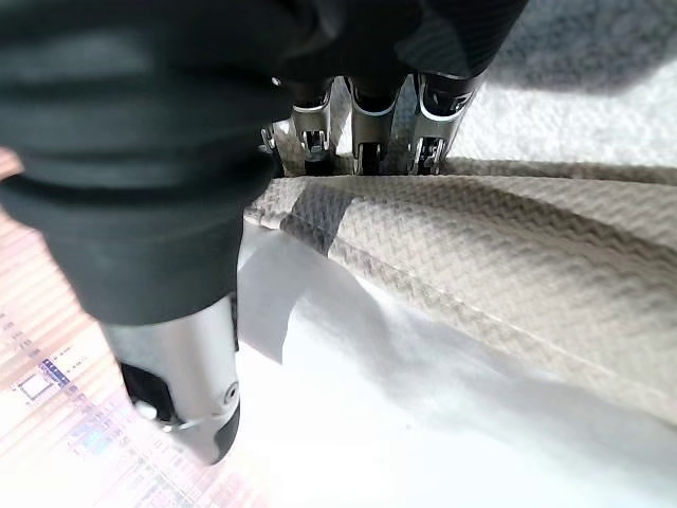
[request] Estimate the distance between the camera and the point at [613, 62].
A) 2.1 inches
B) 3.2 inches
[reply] B
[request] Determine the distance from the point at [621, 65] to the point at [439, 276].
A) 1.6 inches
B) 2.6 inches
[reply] B
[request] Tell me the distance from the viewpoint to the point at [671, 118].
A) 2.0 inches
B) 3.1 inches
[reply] B
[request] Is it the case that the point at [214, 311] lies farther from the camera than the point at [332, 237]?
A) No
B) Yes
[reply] A
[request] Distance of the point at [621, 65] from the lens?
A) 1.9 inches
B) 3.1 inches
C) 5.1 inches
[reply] B
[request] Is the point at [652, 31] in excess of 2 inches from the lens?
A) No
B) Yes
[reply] B
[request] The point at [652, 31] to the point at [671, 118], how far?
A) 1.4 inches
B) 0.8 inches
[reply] B
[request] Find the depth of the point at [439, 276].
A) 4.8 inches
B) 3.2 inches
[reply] B
